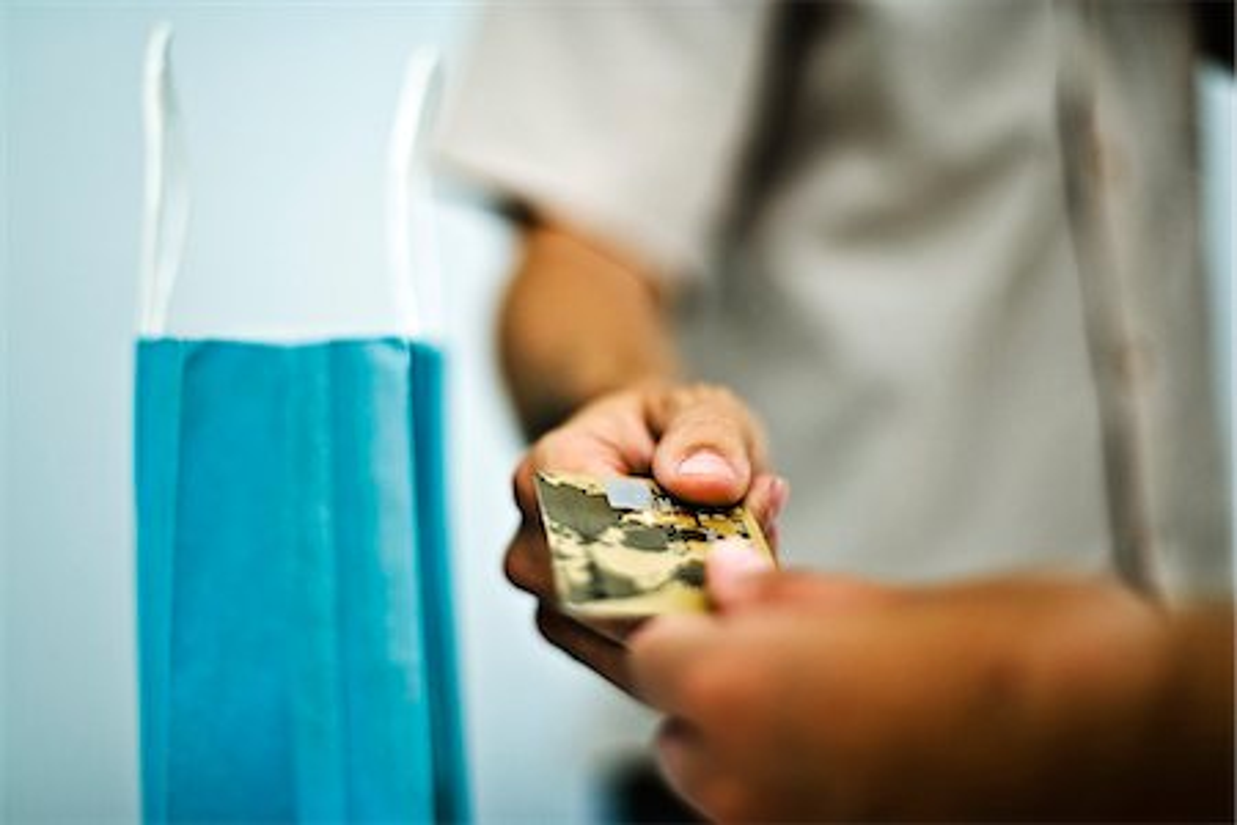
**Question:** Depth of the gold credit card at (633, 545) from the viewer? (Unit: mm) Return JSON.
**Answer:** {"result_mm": 616}

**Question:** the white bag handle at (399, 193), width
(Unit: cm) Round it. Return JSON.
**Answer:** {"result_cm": 11}

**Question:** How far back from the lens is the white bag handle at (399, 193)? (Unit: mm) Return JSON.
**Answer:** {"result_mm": 708}

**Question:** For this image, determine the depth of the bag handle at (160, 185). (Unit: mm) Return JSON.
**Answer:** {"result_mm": 695}

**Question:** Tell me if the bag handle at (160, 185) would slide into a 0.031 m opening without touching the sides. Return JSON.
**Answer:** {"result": true}

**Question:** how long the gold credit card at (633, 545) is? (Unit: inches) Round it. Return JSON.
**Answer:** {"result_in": 3}

